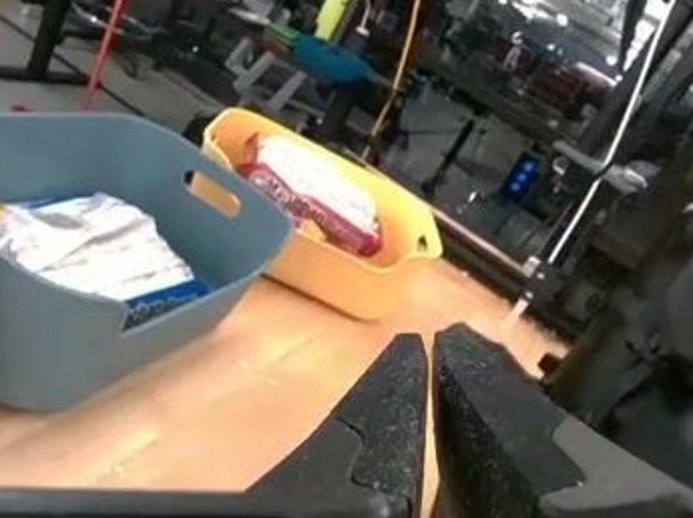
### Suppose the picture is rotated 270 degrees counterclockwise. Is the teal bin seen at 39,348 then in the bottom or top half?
top

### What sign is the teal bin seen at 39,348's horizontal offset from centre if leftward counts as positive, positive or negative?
positive

